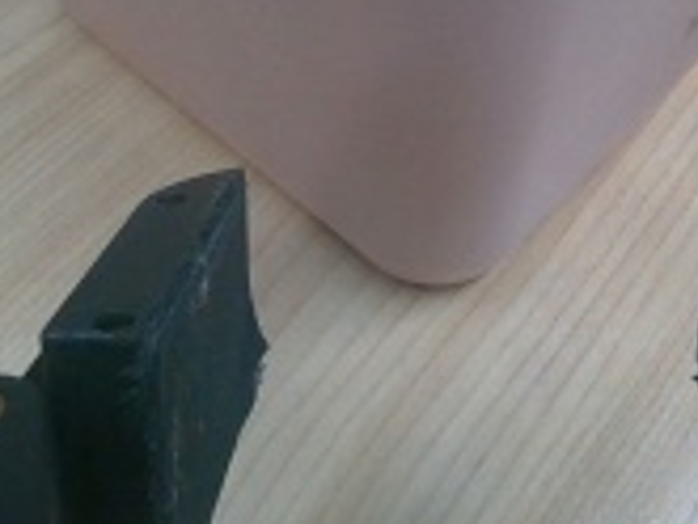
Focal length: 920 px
Question: What depth does the camera see the point at (632, 399) at?
Answer: 19.0 cm

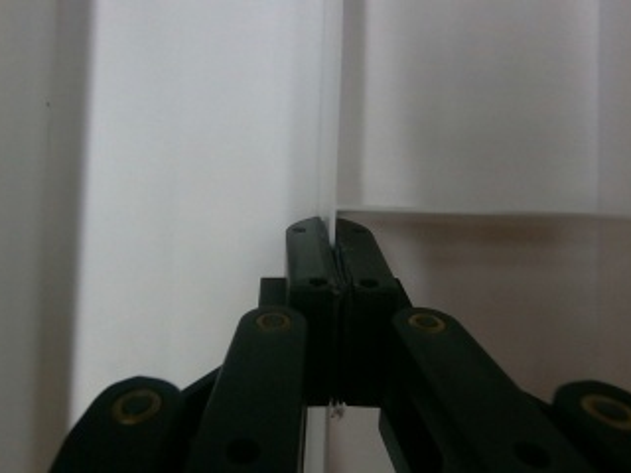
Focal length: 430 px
Question: What depth does the camera see the point at (614, 79) at?
Answer: 19.9 cm

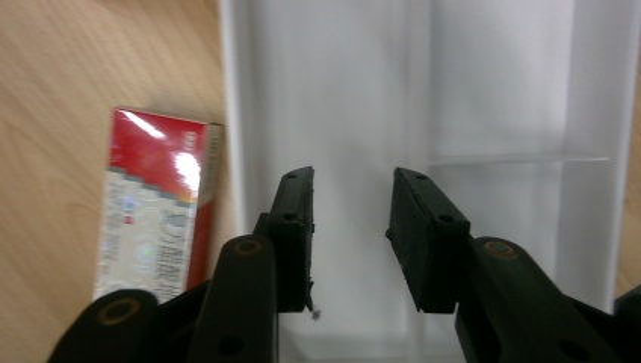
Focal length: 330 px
Question: What depth does the camera see the point at (186, 266) at?
Answer: 14.2 cm

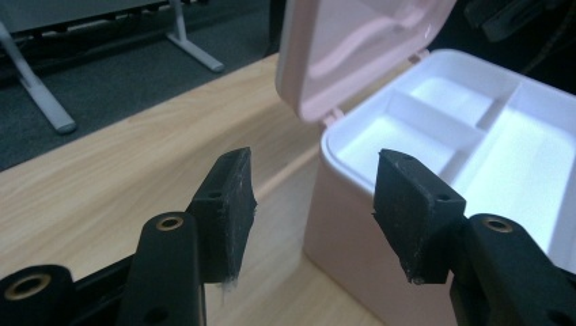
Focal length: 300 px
Question: What depth does the camera see the point at (277, 137) at?
Answer: 37.4 cm

